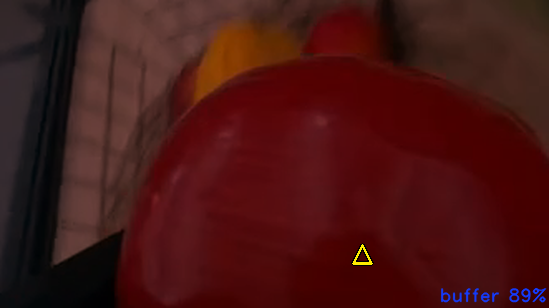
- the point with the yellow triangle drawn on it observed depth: 6.3 cm
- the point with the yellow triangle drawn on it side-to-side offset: left: 0.5 cm
